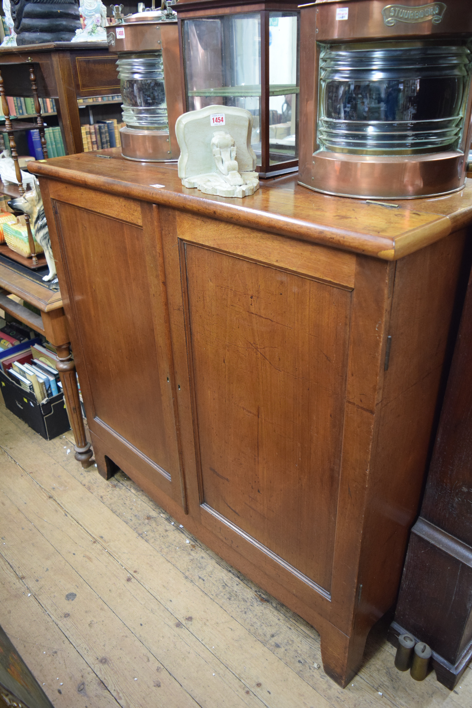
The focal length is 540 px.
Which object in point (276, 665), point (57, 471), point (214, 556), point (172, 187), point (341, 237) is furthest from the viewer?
point (57, 471)

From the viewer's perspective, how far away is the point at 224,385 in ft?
4.11

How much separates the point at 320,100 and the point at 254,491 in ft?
2.87

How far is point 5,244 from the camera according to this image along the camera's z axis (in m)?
2.25

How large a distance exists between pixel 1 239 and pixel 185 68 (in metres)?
1.30

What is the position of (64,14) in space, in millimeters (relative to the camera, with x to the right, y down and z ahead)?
(-676, -1340, 2121)

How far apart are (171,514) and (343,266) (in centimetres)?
115

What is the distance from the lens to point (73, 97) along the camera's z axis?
204 cm

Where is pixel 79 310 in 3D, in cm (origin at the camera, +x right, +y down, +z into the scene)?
(-49, -14, 170)

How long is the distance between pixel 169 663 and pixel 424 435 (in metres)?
0.89

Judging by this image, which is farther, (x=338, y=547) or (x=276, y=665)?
(x=276, y=665)

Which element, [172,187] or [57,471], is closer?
[172,187]

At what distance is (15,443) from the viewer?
2238 mm

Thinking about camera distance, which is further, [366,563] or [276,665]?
[276,665]

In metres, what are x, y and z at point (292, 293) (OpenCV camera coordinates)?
(0.10, -0.11, 0.98)

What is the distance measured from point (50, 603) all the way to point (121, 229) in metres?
1.10

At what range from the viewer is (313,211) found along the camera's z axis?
93cm

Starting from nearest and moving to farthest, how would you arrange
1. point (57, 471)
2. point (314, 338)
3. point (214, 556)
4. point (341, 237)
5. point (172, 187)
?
point (341, 237) → point (314, 338) → point (172, 187) → point (214, 556) → point (57, 471)

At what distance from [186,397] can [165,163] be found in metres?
0.62

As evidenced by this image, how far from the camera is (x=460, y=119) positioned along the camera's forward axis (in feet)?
3.21

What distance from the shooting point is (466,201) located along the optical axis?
943 mm

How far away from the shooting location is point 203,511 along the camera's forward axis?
1542mm

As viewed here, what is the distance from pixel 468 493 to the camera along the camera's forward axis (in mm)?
1188
